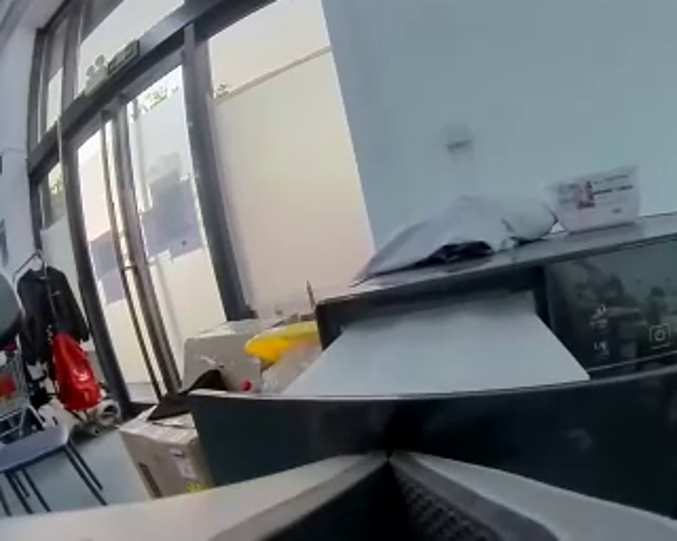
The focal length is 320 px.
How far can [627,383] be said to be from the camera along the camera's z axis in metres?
0.080

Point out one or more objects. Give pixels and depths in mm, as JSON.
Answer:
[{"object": "detergent drawer", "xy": [443, 345], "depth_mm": 193}]

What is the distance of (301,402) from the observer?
12.2 cm

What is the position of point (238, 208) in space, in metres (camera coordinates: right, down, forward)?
(-0.539, -0.336, 1.720)

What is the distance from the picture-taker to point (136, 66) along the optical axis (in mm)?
1851

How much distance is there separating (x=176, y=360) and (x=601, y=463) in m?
2.311

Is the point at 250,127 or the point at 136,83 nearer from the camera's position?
the point at 250,127

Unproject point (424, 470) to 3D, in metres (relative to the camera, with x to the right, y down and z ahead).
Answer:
(0.025, 0.060, 0.083)

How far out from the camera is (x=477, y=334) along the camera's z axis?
0.626ft

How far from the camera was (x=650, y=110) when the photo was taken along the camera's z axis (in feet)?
2.352

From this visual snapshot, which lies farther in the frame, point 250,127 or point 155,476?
point 250,127

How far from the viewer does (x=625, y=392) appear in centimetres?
7.9

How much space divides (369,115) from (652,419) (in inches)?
46.27

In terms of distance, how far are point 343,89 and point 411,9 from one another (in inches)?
15.48

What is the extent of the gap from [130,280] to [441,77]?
217.6 cm

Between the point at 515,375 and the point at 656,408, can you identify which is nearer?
the point at 656,408

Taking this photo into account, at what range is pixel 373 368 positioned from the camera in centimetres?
19.5

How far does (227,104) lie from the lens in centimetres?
169.9
